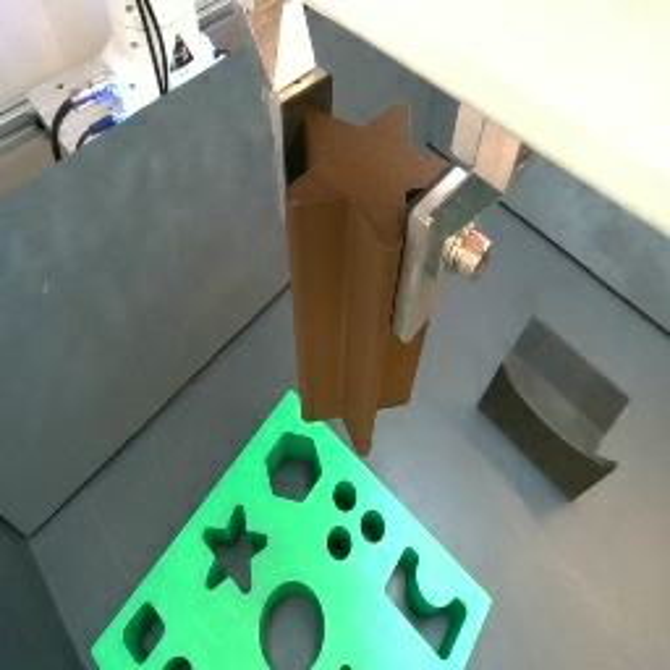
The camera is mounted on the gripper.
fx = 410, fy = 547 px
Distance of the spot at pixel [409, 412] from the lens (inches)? 18.2 in
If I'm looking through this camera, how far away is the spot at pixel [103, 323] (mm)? 406 mm
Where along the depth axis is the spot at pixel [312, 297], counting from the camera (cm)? 14.9 cm
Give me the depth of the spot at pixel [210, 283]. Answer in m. 0.467 m
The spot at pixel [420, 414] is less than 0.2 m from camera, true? No
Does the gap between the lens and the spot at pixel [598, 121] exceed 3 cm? Yes
